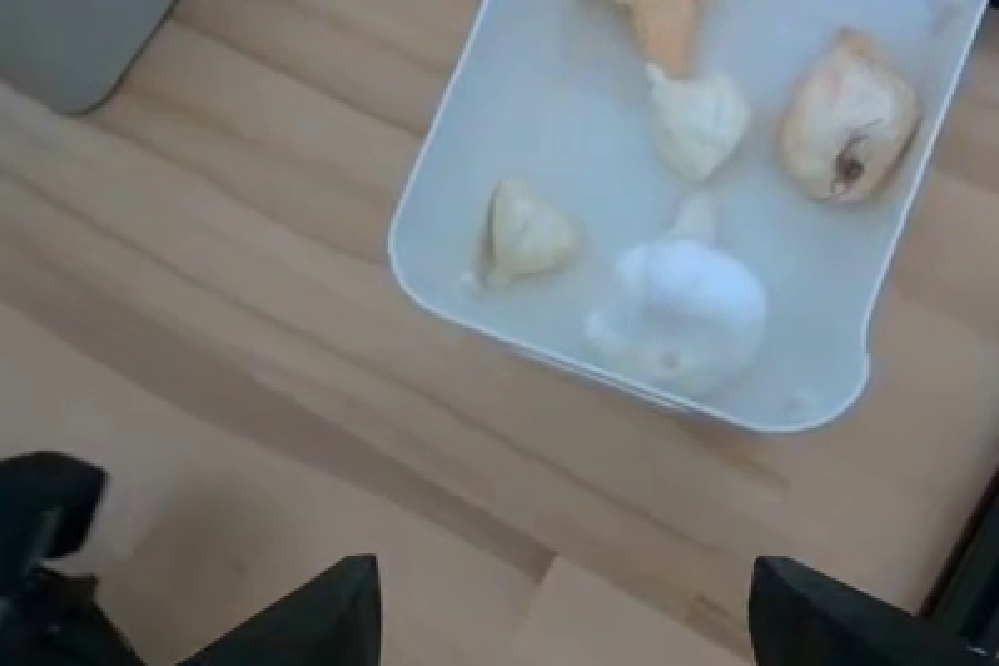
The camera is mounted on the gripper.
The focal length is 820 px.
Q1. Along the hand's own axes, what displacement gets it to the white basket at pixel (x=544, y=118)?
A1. 0.6cm right, then 6.5cm up, then 23.4cm forward.

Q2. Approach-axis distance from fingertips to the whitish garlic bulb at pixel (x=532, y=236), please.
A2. 21.0cm.

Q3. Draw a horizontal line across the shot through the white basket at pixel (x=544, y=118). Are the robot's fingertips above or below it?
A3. Below.

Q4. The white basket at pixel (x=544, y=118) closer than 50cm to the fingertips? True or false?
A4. True.

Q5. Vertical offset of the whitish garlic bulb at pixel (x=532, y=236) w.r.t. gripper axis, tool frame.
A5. 2.5cm up.

